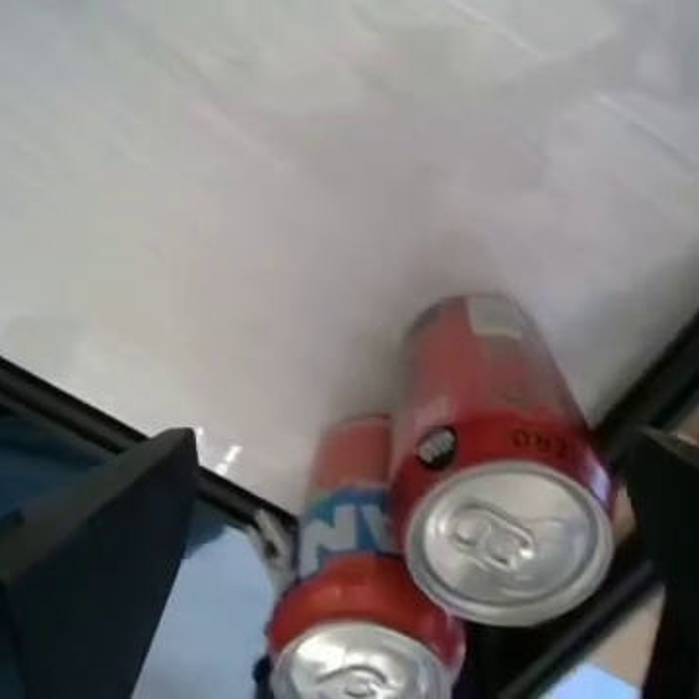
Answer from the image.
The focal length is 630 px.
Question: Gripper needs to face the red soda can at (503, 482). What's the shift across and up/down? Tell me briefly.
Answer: Go 2.6 centimetres to the right and 3.4 centimetres down.

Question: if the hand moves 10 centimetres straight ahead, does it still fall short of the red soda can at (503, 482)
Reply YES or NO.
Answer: NO

